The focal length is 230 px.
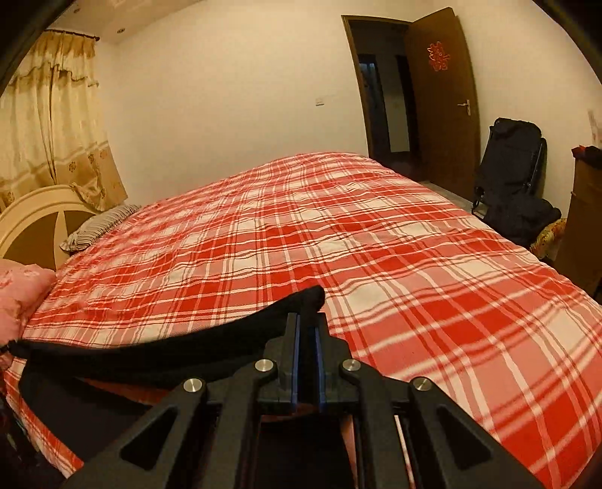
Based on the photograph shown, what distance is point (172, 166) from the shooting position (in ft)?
6.338

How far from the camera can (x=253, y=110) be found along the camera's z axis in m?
1.837

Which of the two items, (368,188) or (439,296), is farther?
(368,188)

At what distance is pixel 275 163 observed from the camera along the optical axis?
137.7 centimetres

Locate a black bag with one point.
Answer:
(516, 177)

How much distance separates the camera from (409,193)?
56.6 cm

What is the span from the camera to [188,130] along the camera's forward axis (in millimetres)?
1805

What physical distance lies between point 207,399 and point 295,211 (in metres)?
0.549

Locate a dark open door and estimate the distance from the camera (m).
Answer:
(437, 98), 1.672 m

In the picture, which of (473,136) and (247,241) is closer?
(247,241)

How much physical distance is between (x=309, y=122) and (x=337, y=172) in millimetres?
1510

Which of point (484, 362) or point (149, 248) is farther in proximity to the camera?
point (149, 248)

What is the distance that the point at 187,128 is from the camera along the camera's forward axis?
70.64 inches

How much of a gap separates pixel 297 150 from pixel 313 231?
1.914 metres

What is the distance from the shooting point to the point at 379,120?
3174mm

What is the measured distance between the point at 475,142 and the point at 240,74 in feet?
7.468

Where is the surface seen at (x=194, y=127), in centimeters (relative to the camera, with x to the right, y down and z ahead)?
(-106.0, -128.0, 180.5)

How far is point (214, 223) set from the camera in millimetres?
631

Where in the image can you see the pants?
(151, 350)

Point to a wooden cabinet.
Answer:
(583, 218)

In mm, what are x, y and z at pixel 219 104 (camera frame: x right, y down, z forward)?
(-807, -1476, 1743)
